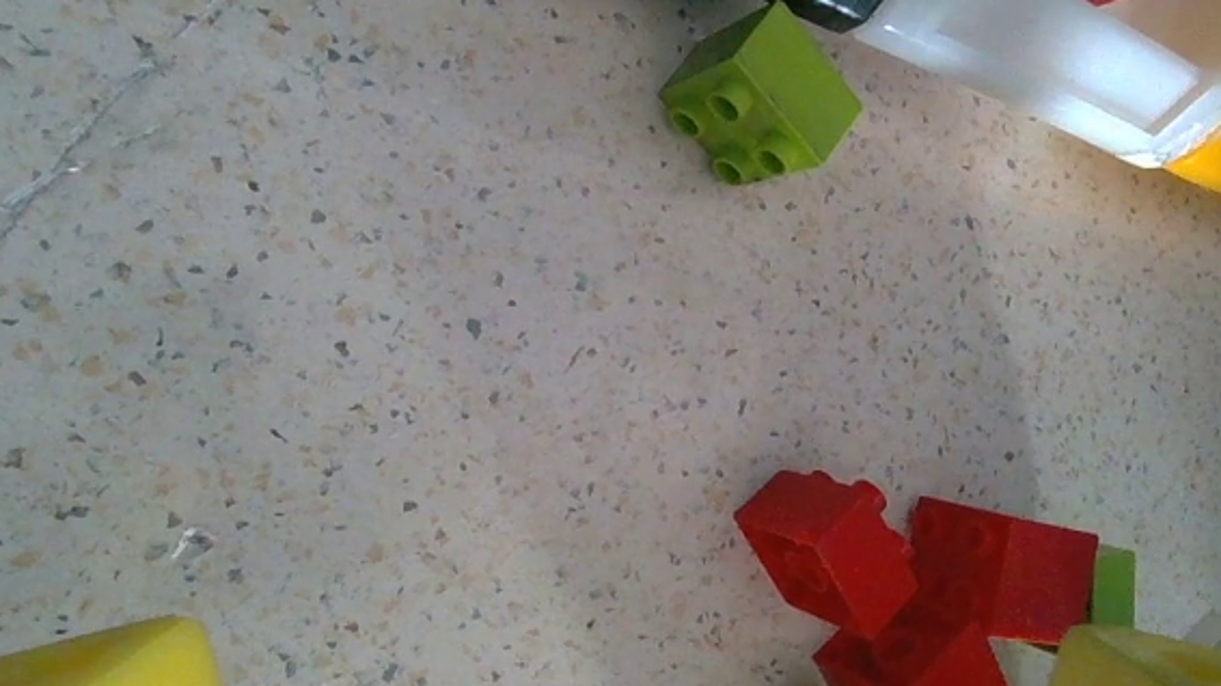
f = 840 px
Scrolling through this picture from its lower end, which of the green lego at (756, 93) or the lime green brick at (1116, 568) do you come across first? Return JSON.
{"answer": "the lime green brick"}

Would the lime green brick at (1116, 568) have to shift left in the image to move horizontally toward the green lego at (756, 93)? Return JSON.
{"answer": "yes"}

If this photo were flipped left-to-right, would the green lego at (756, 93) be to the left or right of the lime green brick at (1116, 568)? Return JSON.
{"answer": "right"}

